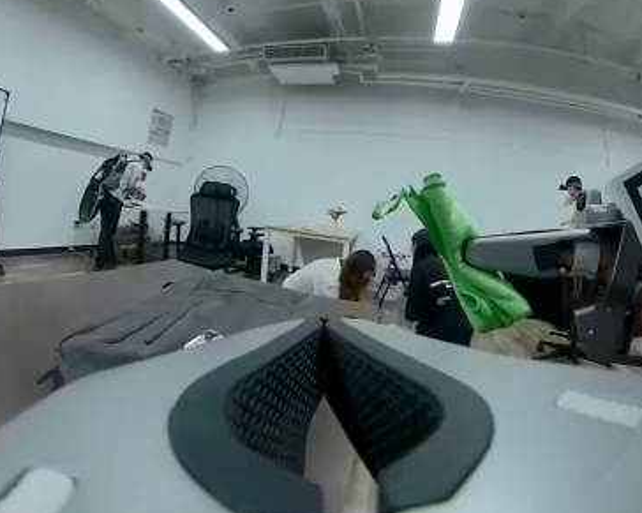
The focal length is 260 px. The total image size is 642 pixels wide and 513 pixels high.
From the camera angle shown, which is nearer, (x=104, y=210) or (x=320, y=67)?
(x=104, y=210)

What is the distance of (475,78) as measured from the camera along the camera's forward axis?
2.330 meters

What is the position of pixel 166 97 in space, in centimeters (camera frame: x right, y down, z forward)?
(-245.3, -236.0, 328.8)

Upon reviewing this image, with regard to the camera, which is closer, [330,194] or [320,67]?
[320,67]

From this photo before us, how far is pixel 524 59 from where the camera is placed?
8.133 feet

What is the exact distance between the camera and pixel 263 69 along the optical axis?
3.479 metres

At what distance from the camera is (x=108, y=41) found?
2067mm

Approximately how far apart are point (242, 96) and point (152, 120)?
58.95 inches

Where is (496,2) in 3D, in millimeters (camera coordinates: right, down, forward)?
(1949, -2569, 1693)

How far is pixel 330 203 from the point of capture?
364.3 centimetres

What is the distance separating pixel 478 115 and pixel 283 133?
2.872 metres

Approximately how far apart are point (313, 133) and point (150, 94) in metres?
2.541

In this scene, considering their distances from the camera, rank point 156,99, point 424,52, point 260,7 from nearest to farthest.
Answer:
point 260,7 < point 424,52 < point 156,99

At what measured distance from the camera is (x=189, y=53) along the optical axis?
2.839 metres

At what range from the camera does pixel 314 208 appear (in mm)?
3707

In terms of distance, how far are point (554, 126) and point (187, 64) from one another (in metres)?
5.501

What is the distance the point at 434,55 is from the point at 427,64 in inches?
6.78

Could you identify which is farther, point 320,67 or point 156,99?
point 156,99

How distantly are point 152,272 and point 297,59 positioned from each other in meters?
3.072

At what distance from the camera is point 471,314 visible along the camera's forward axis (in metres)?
0.216

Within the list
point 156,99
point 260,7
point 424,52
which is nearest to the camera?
point 260,7

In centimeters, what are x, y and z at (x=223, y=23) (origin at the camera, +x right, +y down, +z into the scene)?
(-132.1, -297.3, 249.7)

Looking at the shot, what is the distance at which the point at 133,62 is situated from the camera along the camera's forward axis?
2526mm
